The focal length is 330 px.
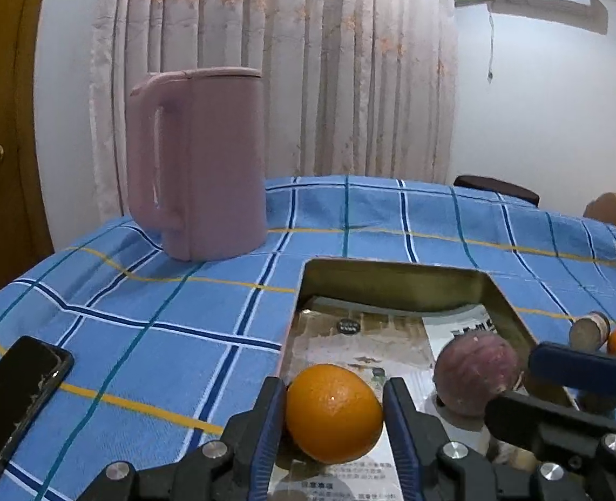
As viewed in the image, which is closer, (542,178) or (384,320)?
(384,320)

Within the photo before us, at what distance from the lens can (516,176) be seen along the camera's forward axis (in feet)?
7.265

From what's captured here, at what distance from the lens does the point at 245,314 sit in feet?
0.854

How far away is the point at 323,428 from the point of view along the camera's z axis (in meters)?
0.099

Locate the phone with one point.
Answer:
[1, 423]

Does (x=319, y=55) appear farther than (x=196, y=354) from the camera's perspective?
Yes

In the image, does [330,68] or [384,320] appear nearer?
[384,320]

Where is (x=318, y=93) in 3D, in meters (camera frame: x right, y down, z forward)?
(0.033, -0.667, 1.298)

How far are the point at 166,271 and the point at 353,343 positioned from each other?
218mm

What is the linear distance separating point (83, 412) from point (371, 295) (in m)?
0.232

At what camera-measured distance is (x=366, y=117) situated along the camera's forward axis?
1.534m

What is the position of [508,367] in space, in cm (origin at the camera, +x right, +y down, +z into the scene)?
(10.5, 5.8, 14.3)

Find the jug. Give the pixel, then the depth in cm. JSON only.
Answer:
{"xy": [198, 167], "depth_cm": 33.1}

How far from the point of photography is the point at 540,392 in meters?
0.137

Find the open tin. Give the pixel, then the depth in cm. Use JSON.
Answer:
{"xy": [390, 275], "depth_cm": 25.5}

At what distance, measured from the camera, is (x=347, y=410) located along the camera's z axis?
10.2 cm

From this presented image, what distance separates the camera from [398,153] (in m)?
1.934

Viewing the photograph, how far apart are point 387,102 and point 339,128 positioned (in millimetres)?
491

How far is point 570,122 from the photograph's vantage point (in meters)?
1.789

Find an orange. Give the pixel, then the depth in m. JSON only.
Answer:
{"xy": [333, 414], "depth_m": 0.101}

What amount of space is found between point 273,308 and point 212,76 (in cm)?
24.1
